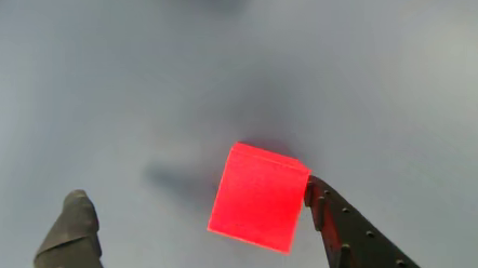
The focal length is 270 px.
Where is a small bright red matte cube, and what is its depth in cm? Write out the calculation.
Position in the image: (262, 186)
Edge pixels: (220, 185), (300, 209)
Size in pixels = sqrt((300 - 220)^2 + (209 - 185)^2) = 84 px
True size: about 3.6 cm
Distance = focal length * true size / size in pixels = 270 * 3.6 / 84 = 11.6 cm
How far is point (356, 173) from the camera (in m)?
0.151
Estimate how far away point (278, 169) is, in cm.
11.4
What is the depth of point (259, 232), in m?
0.116
